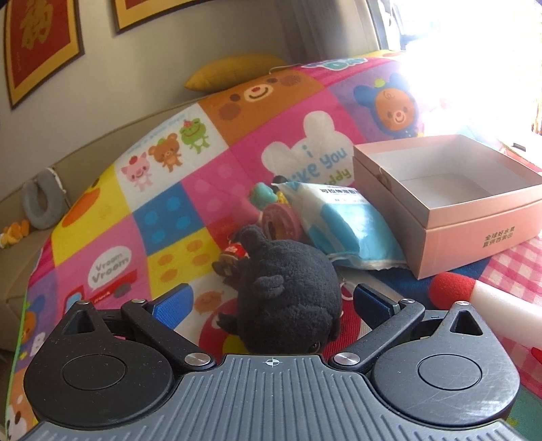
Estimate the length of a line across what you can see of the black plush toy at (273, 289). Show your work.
Real span ~ 6.4 cm
Opposite edges: (237, 291), (339, 286)
Span in pixels = sqrt((339 - 237)**2 + (291 - 286)**2) = 102 px
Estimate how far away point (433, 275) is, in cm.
18.8
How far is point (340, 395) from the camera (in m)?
0.047
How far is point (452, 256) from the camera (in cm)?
17.6
